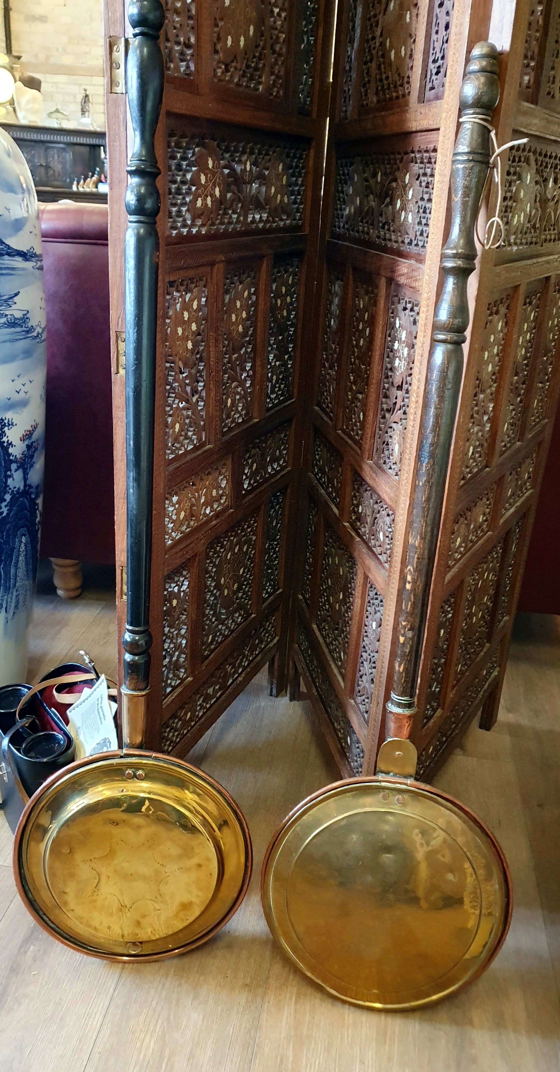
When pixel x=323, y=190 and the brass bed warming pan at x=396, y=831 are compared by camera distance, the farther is pixel x=323, y=190.
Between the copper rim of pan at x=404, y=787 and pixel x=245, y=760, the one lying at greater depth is pixel x=245, y=760.
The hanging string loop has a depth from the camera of 986 millimetres.
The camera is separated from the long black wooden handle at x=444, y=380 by 1028 millimetres.
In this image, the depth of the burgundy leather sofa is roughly 1844 millimetres.
